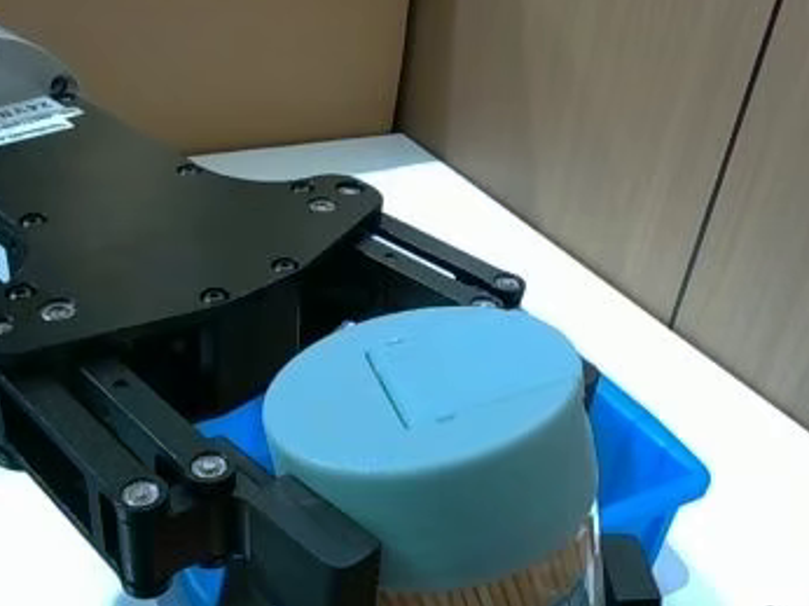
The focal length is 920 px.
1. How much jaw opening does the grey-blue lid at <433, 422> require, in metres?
Maybe 0.05 m.
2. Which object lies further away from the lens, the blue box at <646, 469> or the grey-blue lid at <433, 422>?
The more distant is the blue box.
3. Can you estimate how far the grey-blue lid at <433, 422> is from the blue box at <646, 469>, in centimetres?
The distance is about 37 cm.
